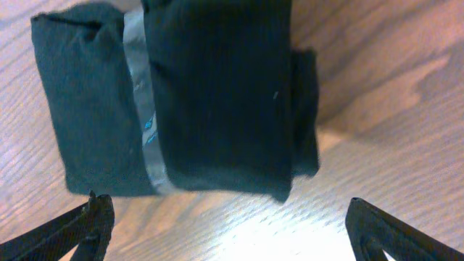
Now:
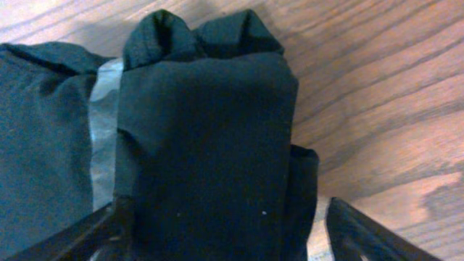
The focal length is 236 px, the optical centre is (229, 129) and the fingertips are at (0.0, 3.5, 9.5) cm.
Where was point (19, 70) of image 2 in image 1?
[61, 31]
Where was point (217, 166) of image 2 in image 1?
[234, 73]
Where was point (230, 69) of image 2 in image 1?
out of view
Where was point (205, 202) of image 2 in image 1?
[229, 103]
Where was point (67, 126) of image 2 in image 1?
[110, 66]
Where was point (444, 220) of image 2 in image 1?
[435, 98]
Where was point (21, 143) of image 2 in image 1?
[77, 85]
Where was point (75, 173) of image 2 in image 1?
[122, 103]
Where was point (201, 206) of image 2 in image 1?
[227, 105]
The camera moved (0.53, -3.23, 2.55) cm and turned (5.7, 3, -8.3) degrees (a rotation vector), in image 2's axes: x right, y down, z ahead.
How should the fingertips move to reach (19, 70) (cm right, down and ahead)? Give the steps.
In image 1: (61, 31)
Lens distortion: small
Corrected for the turn = (61, 31) rotated by (-5.7, -3, 8.3) degrees = (64, 31)
Parallax in x = 64 − 19 = 45 px
Pixels from centre = 64 − 229 = -165 px
Depth = (focal length × move right − pixels from centre × move ahead) / parallax = (236 × 0.53 − (-165) × 2.55) / 45 = (125.08 − (-420.75)) / 45 = 545.83 / 45 = 12.1 cm
Right of the camera ≈ -10.9 cm
Down from the camera ≈ -3.1 cm
From the fingertips = (right, down, depth) − fingertips = (-10.9, -3.1, 12.1) − (0.0, 3.5, 9.5) = (-10.9, -6.6, 2.6) cm
Between the fingers? no
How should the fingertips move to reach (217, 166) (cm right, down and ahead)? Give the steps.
In image 1: (234, 73)
Lens distortion: small
Corrected for the turn = (234, 73) rotated by (-5.7, -3, 8.3) degrees = (228, 98)
Parallax in y = 98 − 166 = -68 px
Pixels from centre = 98 − 129 = -31 px
Depth = (focal length × move down − pixels from centre × move ahead) / parallax = (236 × (-3.23) − (-31) × 2.55) / (-68) = (-762.28 − (-79.05)) / (-68) = -683.23 / (-68) = 10.0 cm
Right of the camera = (x − centre x) × depth / focal length = (217 − 229) × 10.0 / 236 = -0.5 cm
Down from the camera = (y − centre y) × depth / focal length = (166 − 129) × 10.0 / 236 = 1.6 cm
From the fingertips = (right, down, depth) − fingertips = (-0.5, 1.6, 10.0) − (0.0, 3.5, 9.5) = (-0.5, -1.9, 0.5) cm
Between the fingers? maybe
